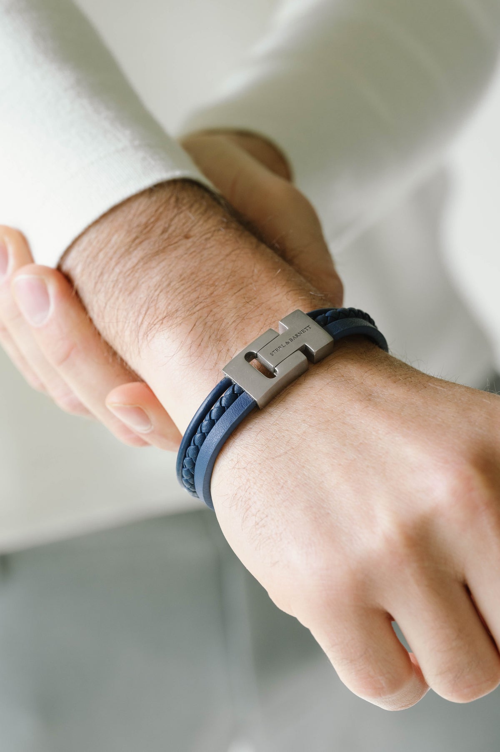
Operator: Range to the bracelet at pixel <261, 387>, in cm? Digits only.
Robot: 23.1
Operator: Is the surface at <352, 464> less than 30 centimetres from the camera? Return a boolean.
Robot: True
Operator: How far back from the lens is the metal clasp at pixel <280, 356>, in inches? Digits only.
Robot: 9.2
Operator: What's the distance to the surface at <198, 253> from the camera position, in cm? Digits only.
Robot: 27.5
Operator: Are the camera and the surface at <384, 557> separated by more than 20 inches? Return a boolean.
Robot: False
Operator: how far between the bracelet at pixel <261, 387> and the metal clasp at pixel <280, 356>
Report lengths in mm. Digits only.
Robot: 10
